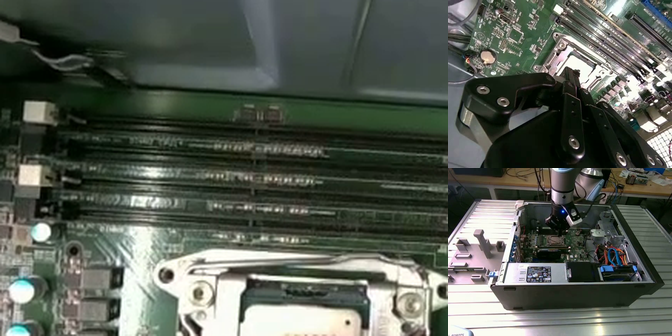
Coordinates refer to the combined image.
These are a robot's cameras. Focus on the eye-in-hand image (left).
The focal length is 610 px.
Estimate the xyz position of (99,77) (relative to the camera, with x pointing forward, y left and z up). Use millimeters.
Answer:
(218, 41, 30)

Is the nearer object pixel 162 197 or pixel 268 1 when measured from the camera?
pixel 268 1

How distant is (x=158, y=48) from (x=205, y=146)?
38 mm

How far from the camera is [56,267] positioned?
21.5cm

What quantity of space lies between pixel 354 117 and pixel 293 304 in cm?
6.6

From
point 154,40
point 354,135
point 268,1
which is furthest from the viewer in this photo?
point 354,135

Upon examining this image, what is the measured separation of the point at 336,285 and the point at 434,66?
0.078m

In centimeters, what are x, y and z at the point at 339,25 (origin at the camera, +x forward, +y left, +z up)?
(14.3, -2.7, 3.4)

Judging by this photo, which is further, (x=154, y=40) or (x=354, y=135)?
(x=354, y=135)

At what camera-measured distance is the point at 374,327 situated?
7.51 inches

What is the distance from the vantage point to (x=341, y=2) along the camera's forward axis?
0.129 m

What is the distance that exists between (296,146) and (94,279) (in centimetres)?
7.9

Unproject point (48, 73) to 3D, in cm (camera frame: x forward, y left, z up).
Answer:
(21.7, 5.8, 3.1)

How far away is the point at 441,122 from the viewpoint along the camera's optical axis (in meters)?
0.200

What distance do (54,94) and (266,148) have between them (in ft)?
0.247

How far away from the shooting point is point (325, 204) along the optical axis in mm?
203

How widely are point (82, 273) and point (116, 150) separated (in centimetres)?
4.2

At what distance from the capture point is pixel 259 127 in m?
0.210

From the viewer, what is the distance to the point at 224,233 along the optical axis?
0.208 m

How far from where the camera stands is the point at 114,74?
21.9cm

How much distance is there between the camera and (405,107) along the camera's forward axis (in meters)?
0.203

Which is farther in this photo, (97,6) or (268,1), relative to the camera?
(97,6)

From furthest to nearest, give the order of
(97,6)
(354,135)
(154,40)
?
(354,135), (154,40), (97,6)
